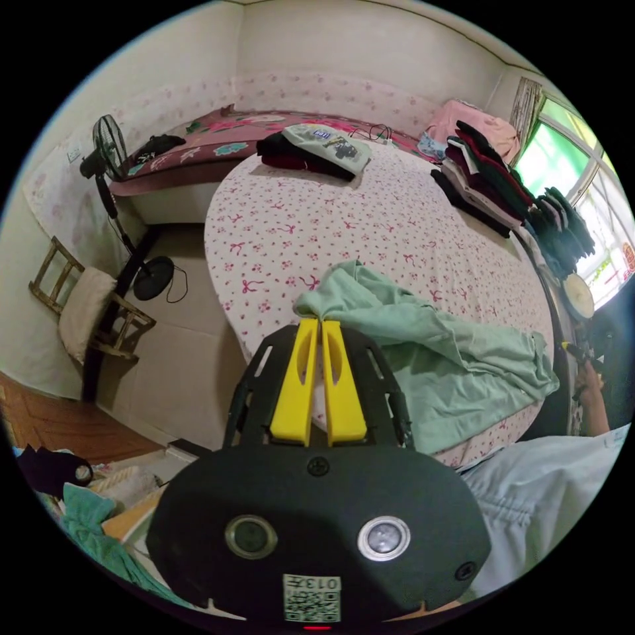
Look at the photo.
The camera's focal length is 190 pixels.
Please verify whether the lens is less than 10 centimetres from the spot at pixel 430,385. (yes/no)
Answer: No
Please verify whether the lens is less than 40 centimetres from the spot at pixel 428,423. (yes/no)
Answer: Yes
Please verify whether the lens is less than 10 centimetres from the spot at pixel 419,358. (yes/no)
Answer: No
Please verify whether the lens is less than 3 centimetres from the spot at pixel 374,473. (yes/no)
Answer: No
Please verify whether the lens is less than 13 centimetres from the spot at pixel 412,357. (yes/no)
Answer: No
